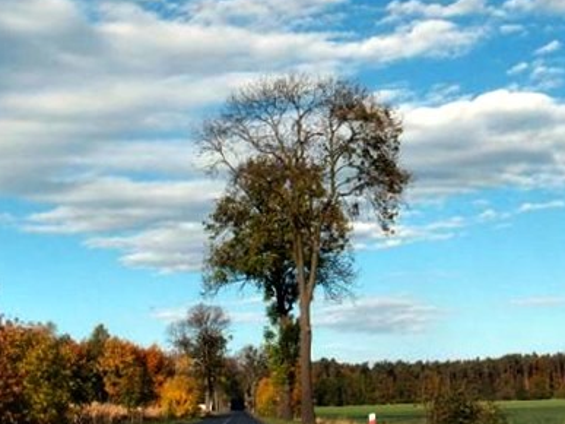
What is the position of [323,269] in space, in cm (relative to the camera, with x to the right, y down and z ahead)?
(175, 246, 4481)

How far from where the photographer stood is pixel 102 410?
176 ft

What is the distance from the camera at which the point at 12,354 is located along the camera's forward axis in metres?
22.4

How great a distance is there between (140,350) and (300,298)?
36323 millimetres

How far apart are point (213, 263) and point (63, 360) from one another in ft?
37.3

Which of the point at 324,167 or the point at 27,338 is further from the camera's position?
the point at 324,167

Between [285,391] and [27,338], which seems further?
[285,391]

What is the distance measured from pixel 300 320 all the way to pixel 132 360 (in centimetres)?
2442

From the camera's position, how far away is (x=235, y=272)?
46.1 m

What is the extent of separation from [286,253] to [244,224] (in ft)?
7.40

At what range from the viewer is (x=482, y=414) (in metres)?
23.1

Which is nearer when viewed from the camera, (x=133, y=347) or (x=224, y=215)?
(x=224, y=215)

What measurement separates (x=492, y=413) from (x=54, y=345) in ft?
60.7

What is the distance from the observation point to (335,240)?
4352 centimetres

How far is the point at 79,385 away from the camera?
4155 cm

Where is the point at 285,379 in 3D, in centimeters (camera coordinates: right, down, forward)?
(16, 902, 5682)

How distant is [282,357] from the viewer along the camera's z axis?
176 ft

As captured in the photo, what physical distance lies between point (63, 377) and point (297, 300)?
1604 cm

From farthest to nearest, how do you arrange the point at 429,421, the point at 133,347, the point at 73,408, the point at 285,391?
the point at 133,347 → the point at 285,391 → the point at 73,408 → the point at 429,421

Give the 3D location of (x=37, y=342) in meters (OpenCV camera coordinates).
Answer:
(-8.31, 4.42, 35.74)

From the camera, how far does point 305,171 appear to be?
42.1 meters

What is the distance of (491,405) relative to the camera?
23406 millimetres

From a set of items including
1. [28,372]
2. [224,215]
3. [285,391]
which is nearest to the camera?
[28,372]
